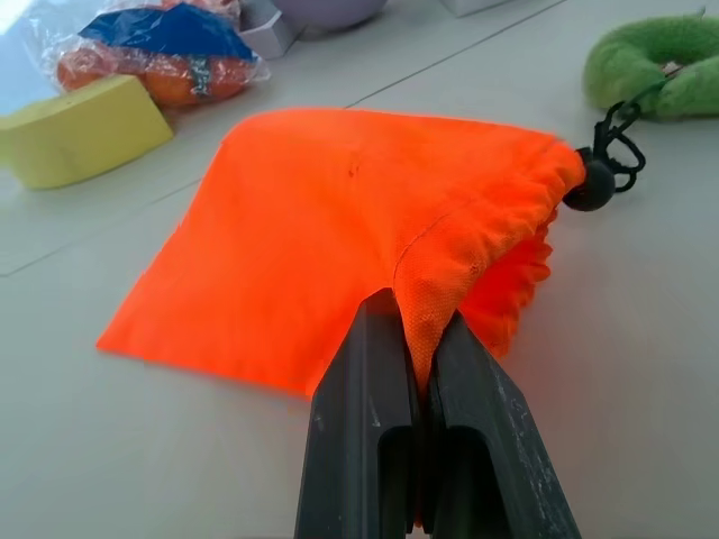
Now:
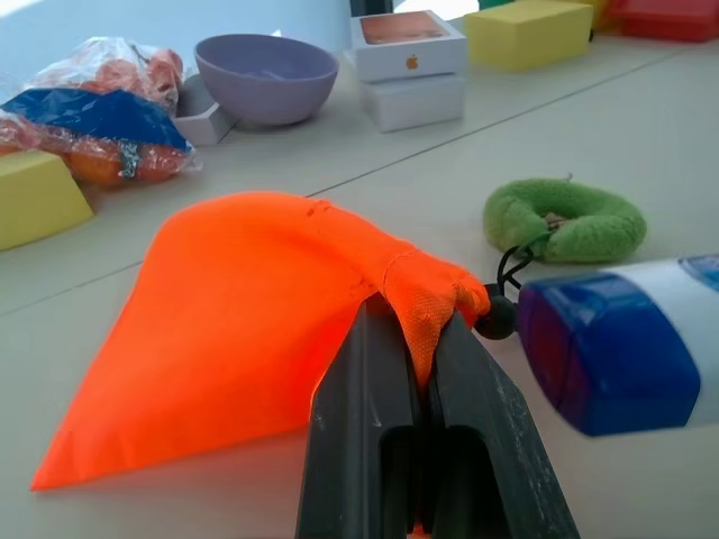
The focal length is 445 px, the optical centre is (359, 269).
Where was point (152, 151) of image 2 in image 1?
[220, 63]
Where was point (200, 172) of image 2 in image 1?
[268, 82]
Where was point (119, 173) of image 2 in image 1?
[192, 90]
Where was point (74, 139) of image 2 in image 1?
[147, 59]
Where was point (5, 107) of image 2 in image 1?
[82, 34]
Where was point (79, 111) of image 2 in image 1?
[148, 30]
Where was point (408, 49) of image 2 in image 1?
out of view
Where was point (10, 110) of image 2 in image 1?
[87, 36]
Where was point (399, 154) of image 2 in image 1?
[476, 35]
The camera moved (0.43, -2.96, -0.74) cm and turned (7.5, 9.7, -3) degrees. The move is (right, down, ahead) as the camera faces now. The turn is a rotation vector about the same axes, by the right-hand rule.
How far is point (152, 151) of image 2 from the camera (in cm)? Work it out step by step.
Match in image 1: (220, 63)
Lens distortion: small
With the camera's turn undone = (220, 63) rotated by (-7.5, -9.7, 3) degrees = (152, 110)
Disparity in y = 110 − 151 = -41 px
Pixels from centre = 110 − 269 = -159 px
Depth = (focal length × move down − pixels from centre × move ahead) / disparity = (445 × (-2.96) − (-159) × (-0.74)) / (-41) = (-1317.2 − 117.66) / (-41) = -1434.86 / (-41) = 35.0 cm
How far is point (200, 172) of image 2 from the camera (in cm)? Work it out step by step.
Match in image 1: (268, 82)
Lens distortion: small
With the camera's turn undone = (268, 82) rotated by (-7.5, -9.7, 3) degrees = (201, 134)
Disparity in y = 134 − 172 = -38 px
Pixels from centre = 134 − 269 = -135 px
Depth = (focal length × move down − pixels from centre × move ahead) / disparity = (445 × (-2.96) − (-135) × (-0.74)) / (-38) = (-1317.2 − 99.9) / (-38) = -1417.1 / (-38) = 37.3 cm
